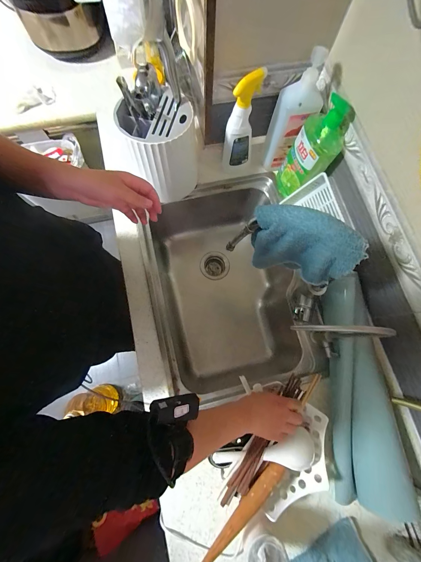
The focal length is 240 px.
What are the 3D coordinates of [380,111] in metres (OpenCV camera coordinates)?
(0.325, -0.325, 0.459)

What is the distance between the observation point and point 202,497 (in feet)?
1.77

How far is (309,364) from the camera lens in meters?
0.62

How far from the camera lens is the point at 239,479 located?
1.513 feet

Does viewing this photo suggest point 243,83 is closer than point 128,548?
Yes

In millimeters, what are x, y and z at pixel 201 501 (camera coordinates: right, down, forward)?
(-21, 493, 535)

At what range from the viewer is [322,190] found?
0.62m

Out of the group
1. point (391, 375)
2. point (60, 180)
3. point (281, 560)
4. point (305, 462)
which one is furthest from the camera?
point (391, 375)

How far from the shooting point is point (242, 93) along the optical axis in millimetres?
514

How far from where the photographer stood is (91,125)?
30.20 inches

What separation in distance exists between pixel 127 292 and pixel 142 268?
0.08 m

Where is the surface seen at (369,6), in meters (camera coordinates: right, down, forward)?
(0.275, -0.476, 0.415)

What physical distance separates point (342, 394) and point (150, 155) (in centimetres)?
70.6

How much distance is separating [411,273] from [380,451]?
371mm

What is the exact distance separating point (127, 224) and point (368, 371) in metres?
0.71

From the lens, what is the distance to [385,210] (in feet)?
1.58

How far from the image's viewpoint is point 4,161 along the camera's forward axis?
0.32 meters

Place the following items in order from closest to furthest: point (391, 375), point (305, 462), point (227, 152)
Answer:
1. point (305, 462)
2. point (391, 375)
3. point (227, 152)

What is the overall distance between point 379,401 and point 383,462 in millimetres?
112

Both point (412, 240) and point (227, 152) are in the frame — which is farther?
point (227, 152)

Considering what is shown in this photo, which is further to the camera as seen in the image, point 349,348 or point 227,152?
point 227,152

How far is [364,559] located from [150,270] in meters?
0.79

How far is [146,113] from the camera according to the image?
53.3cm
